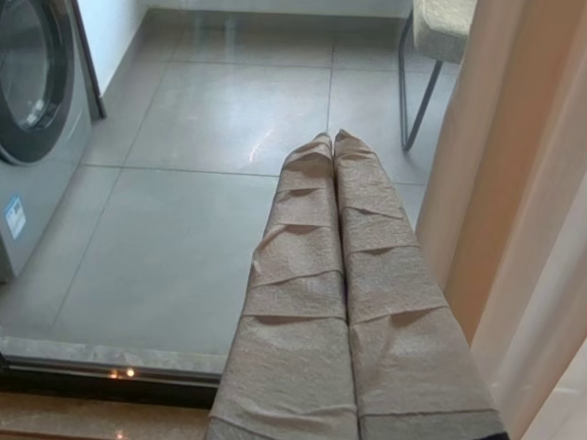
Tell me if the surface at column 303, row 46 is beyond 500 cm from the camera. No
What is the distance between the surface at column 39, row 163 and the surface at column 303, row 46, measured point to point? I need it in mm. 927 mm
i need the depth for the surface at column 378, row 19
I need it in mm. 1909 mm
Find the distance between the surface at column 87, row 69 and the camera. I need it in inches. 61.5 in
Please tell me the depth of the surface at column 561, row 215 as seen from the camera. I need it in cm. 61.2 cm
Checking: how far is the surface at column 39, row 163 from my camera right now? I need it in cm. 136.3 cm
